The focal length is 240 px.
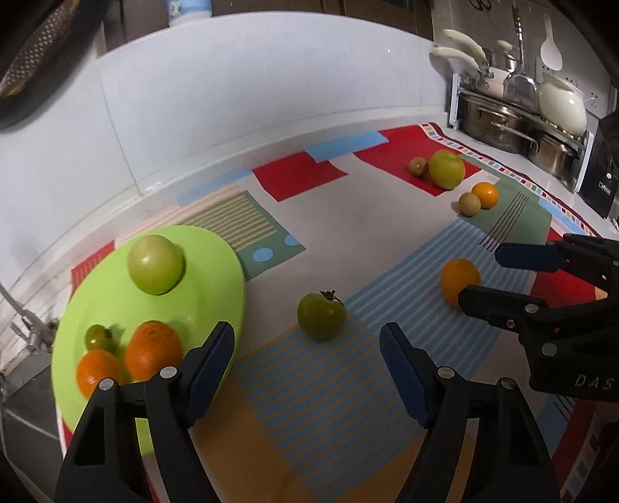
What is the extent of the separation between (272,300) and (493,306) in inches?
5.65

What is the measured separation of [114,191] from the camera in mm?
223

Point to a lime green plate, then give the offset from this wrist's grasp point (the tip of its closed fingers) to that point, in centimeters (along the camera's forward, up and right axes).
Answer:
[116,294], offset (4.9, 0.3, -18.9)

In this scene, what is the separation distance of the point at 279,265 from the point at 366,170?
0.198 meters

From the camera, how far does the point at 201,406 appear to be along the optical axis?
69 mm

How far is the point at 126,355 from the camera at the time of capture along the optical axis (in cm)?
10.3

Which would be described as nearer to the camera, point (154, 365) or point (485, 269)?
point (154, 365)

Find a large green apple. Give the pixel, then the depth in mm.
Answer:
(447, 169), 232 mm

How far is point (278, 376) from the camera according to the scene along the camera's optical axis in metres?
0.130

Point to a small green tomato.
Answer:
[99, 337]

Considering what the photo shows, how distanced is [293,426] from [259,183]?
26.8cm

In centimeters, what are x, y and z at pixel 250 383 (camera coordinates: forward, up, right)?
(12.8, -7.3, -3.4)

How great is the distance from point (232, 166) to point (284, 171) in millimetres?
72

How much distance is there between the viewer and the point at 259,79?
24.6 cm

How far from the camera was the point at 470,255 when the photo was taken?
17.8cm

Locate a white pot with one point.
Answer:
(561, 101)

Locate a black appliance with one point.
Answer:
(602, 170)

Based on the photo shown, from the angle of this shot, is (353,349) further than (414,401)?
Yes

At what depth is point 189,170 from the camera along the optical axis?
0.894ft

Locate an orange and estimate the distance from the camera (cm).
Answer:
(459,281), 13.3 cm

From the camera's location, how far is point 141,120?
0.195 metres

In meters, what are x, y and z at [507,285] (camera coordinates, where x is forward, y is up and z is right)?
(0.149, -0.020, 0.172)

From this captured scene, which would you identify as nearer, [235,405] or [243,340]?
[235,405]
